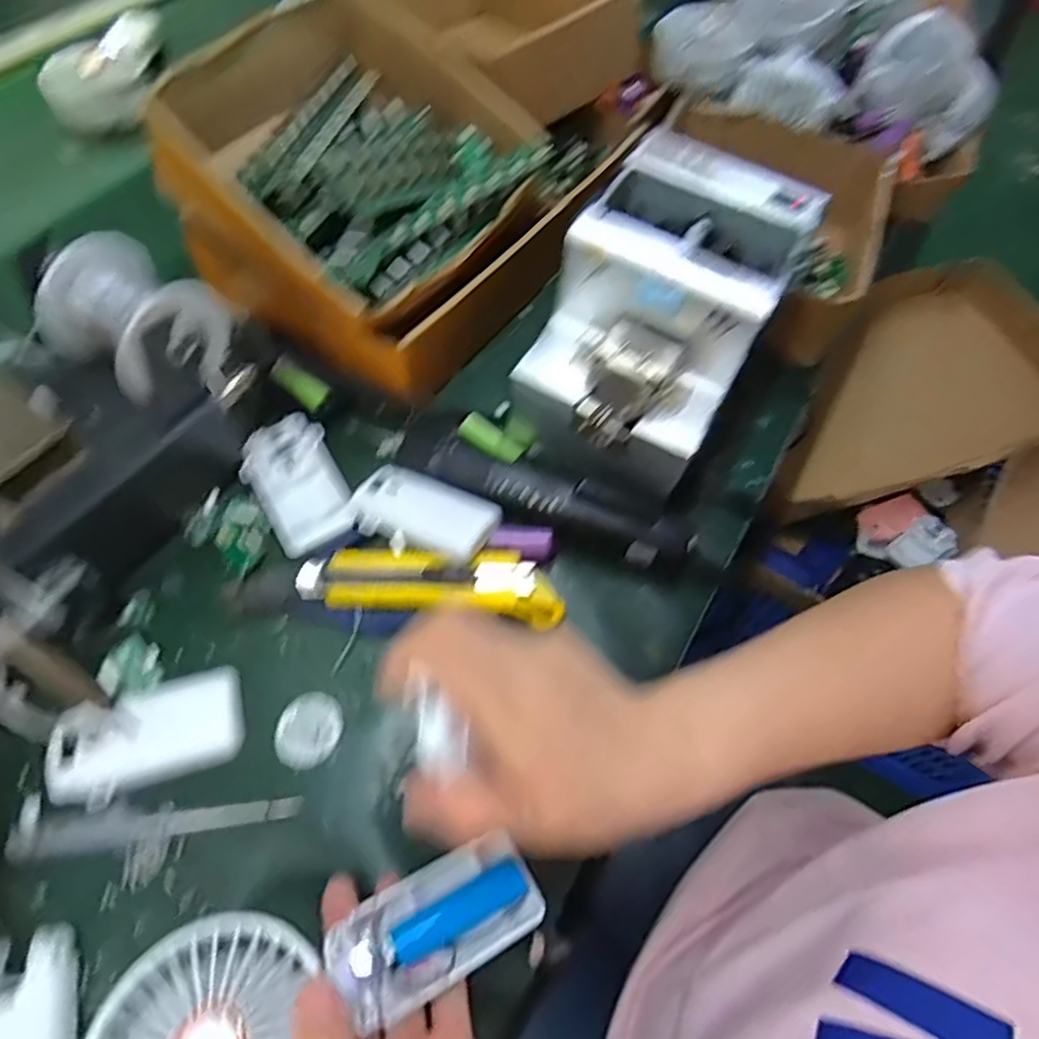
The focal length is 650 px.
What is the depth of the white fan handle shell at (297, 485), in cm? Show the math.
Endpoints: (266, 426), (322, 547)
Actual size ≈ 8.8 cm
Size in the image = sqrt((322 - 266)^2 + (547 - 426)^2) = 133 px
Depth = focal length * actual size / size in the image = 650 * 8.8 / 133 = 43.0 cm
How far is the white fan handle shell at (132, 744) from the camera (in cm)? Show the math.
Endpoints: (44, 767), (243, 713)
Actual size ≈ 11.0 cm
Size in the image = sqrt((243 - 44)^2 + (767 - 713)^2) = 206 px
Depth = focal length * actual size / size in the image = 650 * 11.0 / 206 = 34.7 cm
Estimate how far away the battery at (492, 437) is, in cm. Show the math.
Endpoints: (462, 420), (520, 458)
Actual size ≈ 4.8 cm
Size in the image = sqrt((520 - 462)^2 + (458 - 420)^2) = 69 px
Depth = focal length * actual size / size in the image = 650 * 4.8 / 69 = 45.2 cm
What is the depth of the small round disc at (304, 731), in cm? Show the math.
Endpoints: (308, 692), (308, 770)
Actual size ≈ 4.3 cm
Size in the image = 770 - 692 = 78 px
Depth = focal length * actual size / size in the image = 650 * 4.3 / 78 = 35.8 cm
